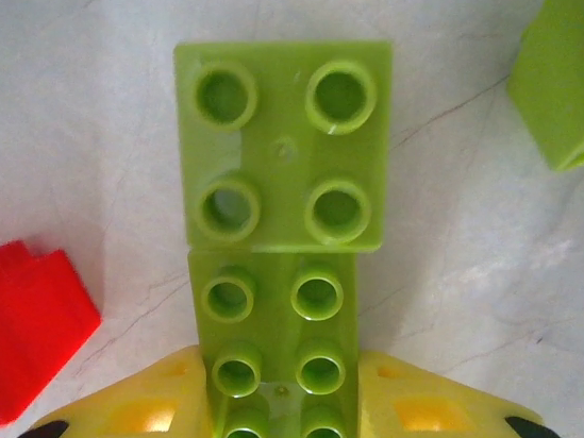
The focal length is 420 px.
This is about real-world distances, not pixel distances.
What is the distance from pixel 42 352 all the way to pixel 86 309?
0.015 meters

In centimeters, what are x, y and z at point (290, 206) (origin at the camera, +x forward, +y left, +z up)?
(6.2, 0.0, 0.2)

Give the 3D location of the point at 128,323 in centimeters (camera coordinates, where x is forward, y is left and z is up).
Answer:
(9.3, 3.7, -2.4)

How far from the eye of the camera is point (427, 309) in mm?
91

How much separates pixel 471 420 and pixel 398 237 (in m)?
0.036

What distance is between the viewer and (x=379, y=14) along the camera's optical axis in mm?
75

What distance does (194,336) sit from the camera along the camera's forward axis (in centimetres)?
9.3

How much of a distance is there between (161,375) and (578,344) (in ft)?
0.290

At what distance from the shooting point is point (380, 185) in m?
0.063

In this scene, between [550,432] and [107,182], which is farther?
[107,182]

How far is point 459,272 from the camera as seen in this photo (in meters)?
0.088

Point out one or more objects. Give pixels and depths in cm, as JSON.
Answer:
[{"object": "long green lego", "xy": [274, 343], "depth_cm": 7.9}, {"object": "red lego", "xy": [5, 333], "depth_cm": 6.9}, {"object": "square green lego", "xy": [282, 141], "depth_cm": 5.9}]

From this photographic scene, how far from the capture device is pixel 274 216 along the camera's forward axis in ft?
0.207

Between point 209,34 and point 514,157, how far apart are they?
0.063 metres

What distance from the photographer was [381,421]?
0.205 ft

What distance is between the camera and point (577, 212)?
8.4cm
